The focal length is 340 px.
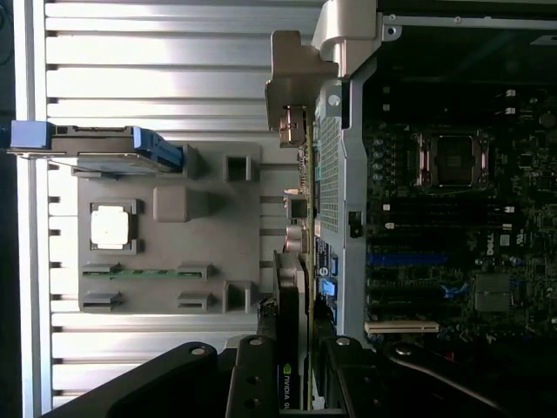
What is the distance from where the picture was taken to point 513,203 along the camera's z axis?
40.9 cm

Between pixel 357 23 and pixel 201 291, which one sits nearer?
pixel 357 23

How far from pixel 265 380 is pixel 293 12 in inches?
17.16

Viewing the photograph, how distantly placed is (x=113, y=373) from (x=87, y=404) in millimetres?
414

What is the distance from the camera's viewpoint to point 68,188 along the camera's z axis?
415 millimetres

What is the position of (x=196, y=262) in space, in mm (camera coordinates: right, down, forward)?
(-99, 60, 416)

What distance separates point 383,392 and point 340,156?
0.685 feet

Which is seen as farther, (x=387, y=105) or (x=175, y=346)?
(x=175, y=346)

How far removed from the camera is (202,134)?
417 millimetres

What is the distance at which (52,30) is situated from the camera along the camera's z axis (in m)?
0.411

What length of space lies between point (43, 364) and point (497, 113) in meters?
0.631

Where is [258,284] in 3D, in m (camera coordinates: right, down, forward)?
(-0.024, 0.087, 0.420)

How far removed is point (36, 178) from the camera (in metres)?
0.412

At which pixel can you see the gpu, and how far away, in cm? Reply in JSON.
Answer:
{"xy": [289, 297], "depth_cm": 13.6}

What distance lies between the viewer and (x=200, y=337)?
0.421 metres

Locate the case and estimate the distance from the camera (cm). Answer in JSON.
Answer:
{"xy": [338, 175], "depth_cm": 27.9}

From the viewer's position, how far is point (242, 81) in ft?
1.364

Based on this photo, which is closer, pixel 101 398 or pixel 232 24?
pixel 101 398

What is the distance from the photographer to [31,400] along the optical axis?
42.1cm
